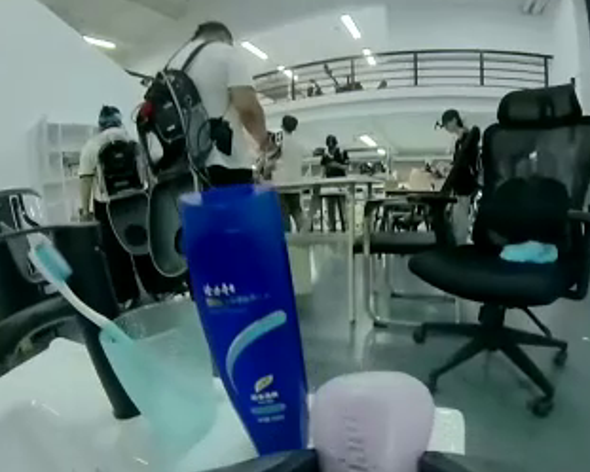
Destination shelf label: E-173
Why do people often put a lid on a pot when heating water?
A lid keeps the heat in, so the water boils sooner.
Depth of the spot at pixel (391, 253) from the viewer? A rough figure will do.
The camera sees the spot at pixel (391, 253) at a depth of 124 cm.
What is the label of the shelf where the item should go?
The destination shelf label is E-173.
how far is it the spot at pixel (355, 251) to the spot at pixel (258, 332)
A rough figure will do.
The distance from the spot at pixel (355, 251) to the spot at pixel (258, 332) is 125 cm.
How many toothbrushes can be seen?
There is one toothbrush.
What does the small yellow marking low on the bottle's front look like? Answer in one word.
Leaf
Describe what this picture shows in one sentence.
A blue bottle, a toothbrush and a pale lilac object are close to the camera in a large indoor room, with people, tables and a black office chair behind them.
